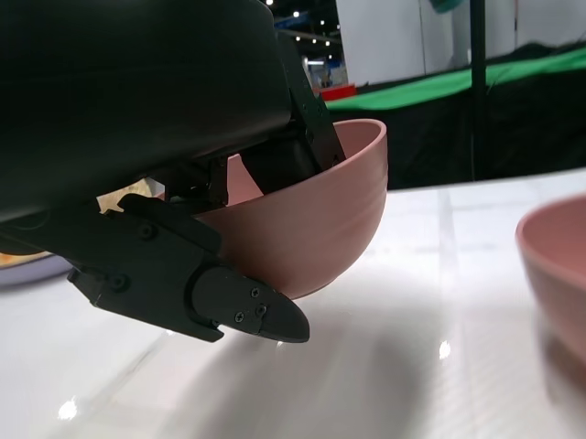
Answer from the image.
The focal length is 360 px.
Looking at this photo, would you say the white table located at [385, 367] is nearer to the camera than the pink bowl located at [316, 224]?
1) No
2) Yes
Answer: 1
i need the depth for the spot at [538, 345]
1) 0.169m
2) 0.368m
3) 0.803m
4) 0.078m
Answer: 1
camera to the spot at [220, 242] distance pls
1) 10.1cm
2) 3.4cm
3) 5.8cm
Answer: 1
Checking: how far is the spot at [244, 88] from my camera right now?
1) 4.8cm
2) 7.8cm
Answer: 2
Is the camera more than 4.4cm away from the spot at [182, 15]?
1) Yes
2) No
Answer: 1
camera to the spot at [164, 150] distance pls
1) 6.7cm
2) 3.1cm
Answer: 1
